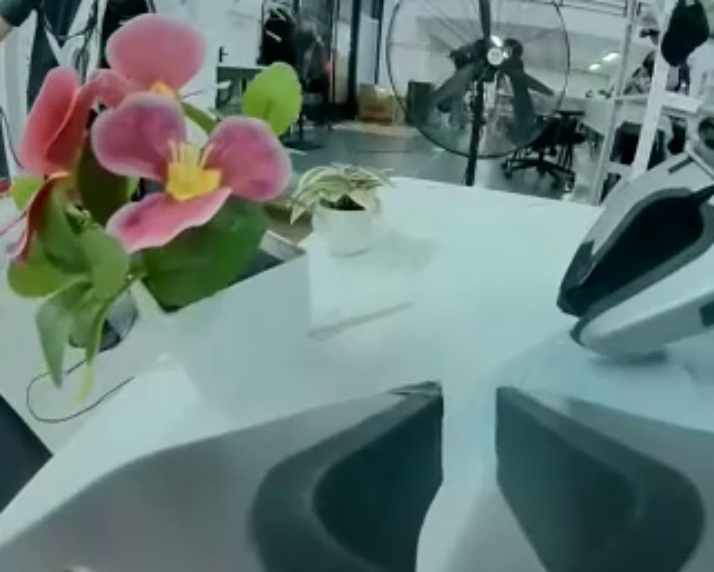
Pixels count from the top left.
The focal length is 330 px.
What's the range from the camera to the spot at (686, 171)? 112 mm.
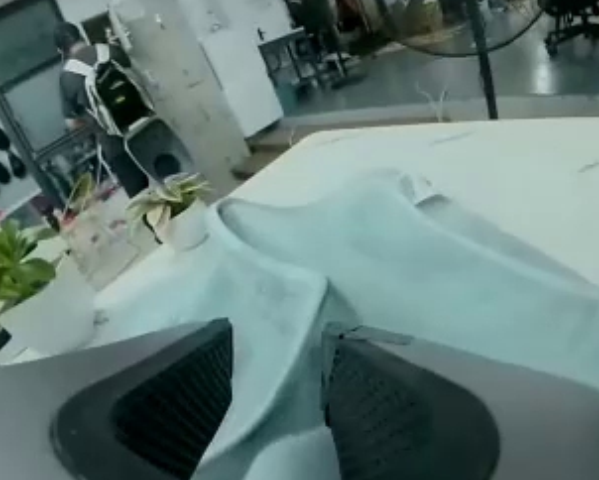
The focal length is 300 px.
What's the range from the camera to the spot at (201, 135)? 2431 mm.
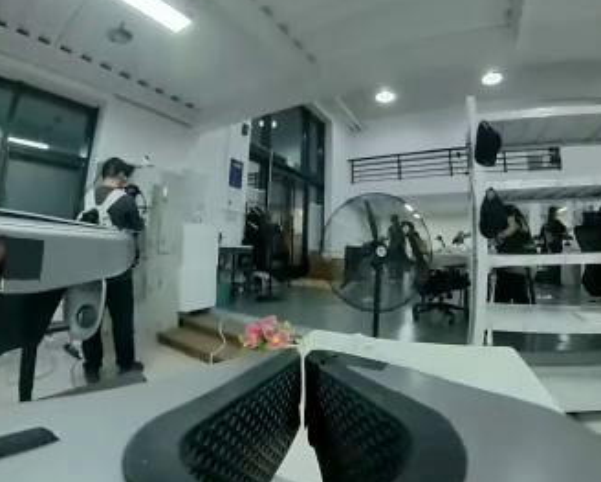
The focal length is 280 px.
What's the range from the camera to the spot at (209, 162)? 3777 mm.
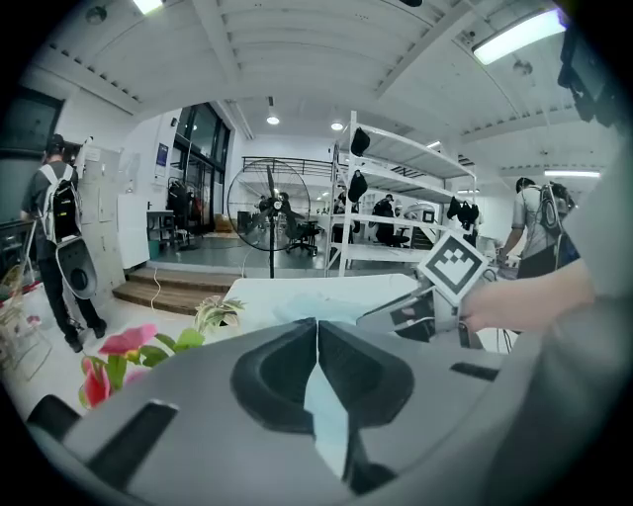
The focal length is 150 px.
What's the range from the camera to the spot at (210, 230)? 4734 mm.
